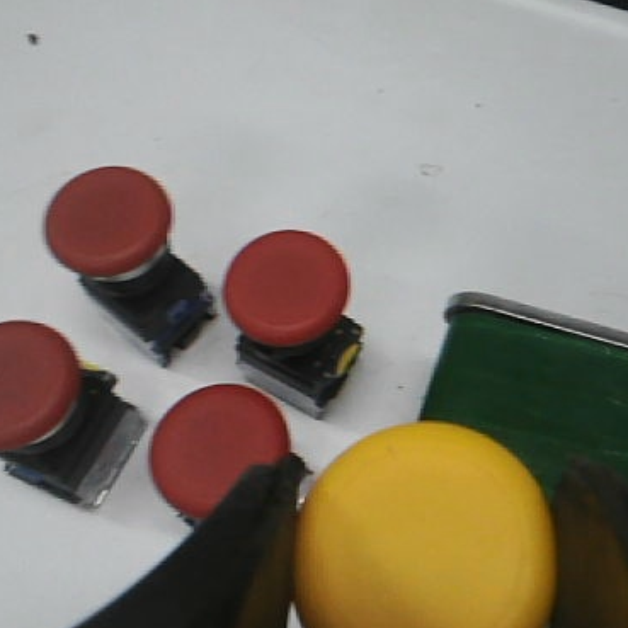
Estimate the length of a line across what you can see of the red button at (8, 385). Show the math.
True size ≈ 3.7 cm
Edges: (8, 322), (8, 450)
Size in pixels = 450 - 322 = 128 px
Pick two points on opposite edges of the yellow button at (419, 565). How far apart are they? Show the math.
True size ≈ 3.6 cm
Edges: (296, 565), (553, 565)
Size in pixels = 553 - 296 = 257 px
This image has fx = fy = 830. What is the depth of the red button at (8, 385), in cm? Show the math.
Depth = focal length * true size / size in pixels = 830 * 3.7 / 128 = 24.0 cm
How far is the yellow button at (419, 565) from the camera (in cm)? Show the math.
Depth = focal length * true size / size in pixels = 830 * 3.6 / 257 = 11.6 cm
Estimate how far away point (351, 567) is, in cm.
11.3
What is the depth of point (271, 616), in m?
0.102
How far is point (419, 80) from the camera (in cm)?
38.1
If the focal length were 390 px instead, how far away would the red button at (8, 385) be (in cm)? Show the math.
Depth = focal length * true size / size in pixels = 390 * 3.7 / 128 = 11.3 cm
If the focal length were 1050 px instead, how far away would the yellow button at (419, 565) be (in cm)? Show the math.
Depth = focal length * true size / size in pixels = 1050 * 3.6 / 257 = 14.7 cm
